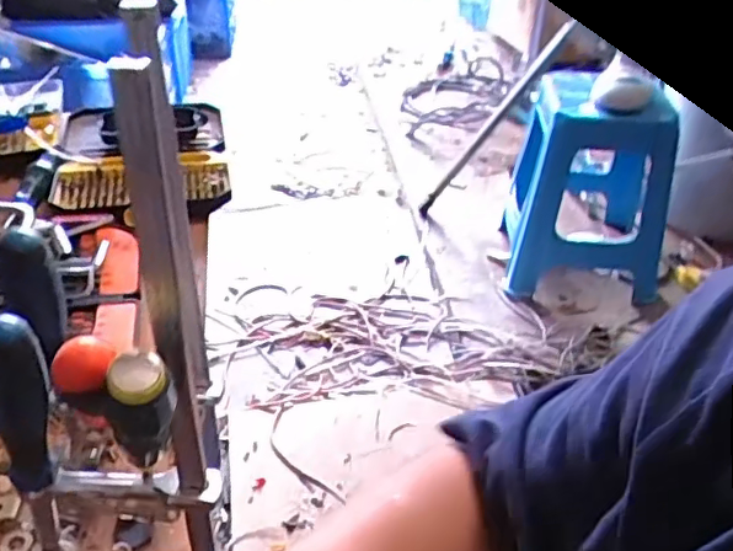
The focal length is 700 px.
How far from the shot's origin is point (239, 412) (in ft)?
4.469

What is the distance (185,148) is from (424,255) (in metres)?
0.970

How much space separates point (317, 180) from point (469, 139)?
1.543 ft

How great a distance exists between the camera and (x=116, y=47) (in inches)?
87.94

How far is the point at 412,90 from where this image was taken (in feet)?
7.620

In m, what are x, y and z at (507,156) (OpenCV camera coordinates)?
(0.404, -0.341, 2.001)

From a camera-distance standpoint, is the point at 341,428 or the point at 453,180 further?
the point at 453,180

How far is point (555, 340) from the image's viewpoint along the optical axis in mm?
1467

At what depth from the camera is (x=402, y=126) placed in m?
2.143

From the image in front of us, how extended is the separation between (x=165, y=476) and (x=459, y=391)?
1036 mm

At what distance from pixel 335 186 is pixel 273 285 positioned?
0.463m

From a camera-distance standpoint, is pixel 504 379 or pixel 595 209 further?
pixel 595 209

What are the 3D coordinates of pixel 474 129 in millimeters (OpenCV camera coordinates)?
(326, -442, 2113)

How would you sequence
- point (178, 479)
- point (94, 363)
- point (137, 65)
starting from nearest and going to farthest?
1. point (137, 65)
2. point (94, 363)
3. point (178, 479)

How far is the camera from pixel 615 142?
146.9 centimetres

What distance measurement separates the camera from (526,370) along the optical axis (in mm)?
1399

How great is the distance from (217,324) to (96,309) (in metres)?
0.962

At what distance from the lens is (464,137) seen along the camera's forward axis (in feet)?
6.874

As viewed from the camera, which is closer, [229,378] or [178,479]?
[178,479]

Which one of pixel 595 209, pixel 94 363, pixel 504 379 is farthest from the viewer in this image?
pixel 595 209

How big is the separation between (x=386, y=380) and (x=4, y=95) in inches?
33.54

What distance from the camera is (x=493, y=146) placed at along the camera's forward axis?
200.8 centimetres

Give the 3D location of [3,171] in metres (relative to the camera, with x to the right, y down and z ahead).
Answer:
(-0.395, -0.113, 0.758)
